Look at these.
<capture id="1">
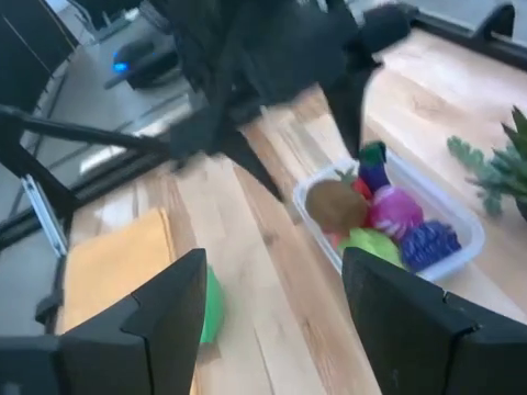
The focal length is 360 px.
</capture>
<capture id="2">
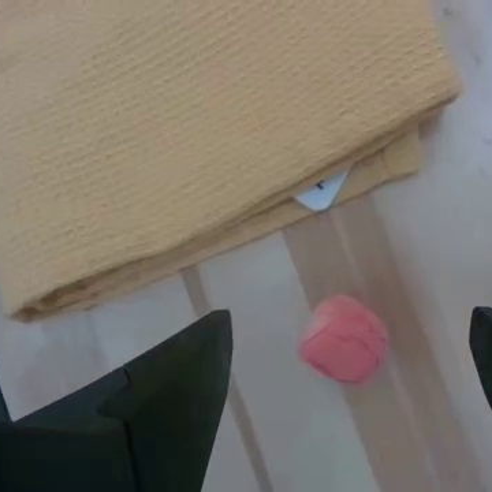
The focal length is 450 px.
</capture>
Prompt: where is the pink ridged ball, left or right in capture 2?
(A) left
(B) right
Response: (B) right

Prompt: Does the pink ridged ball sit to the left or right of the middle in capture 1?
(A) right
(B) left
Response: (A) right

